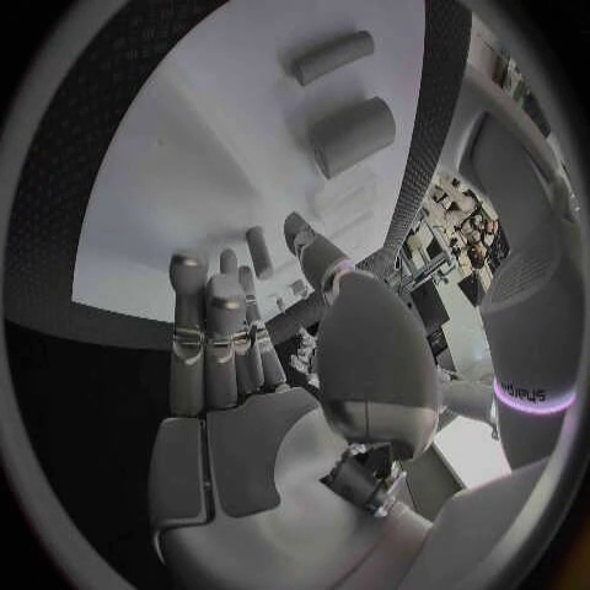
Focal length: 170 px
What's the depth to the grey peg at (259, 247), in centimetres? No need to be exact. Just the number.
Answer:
15
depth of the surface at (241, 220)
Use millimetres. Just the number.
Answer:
147
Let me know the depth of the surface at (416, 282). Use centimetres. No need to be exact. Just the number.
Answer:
108
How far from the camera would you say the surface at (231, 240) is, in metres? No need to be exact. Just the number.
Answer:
0.16
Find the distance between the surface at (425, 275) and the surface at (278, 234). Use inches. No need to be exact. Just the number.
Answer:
54
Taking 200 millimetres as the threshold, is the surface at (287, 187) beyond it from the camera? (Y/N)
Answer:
N.
